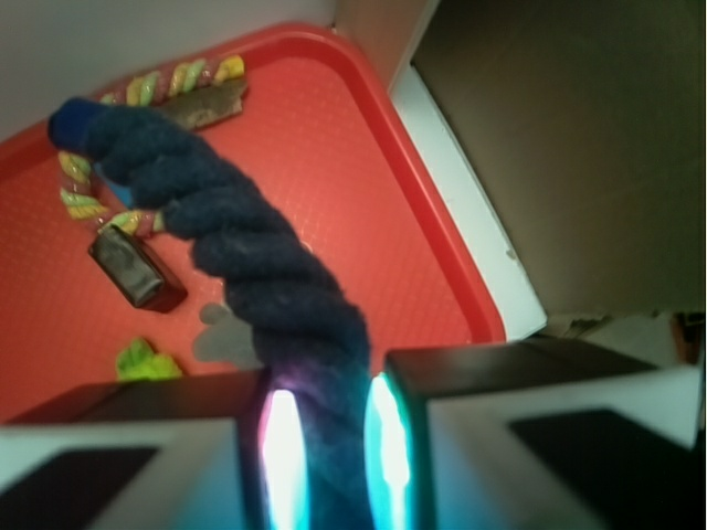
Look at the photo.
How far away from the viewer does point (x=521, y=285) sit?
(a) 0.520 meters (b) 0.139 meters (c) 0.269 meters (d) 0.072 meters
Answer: c
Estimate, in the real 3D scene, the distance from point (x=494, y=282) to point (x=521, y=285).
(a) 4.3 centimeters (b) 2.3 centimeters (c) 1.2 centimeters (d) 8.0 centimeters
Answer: b
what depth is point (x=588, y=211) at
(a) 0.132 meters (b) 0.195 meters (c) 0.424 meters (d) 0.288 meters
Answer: b
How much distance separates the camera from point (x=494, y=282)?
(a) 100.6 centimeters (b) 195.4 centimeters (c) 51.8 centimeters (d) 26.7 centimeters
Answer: d
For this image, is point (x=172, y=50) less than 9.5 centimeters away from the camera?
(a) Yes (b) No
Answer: b
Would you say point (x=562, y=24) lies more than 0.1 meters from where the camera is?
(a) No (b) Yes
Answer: b
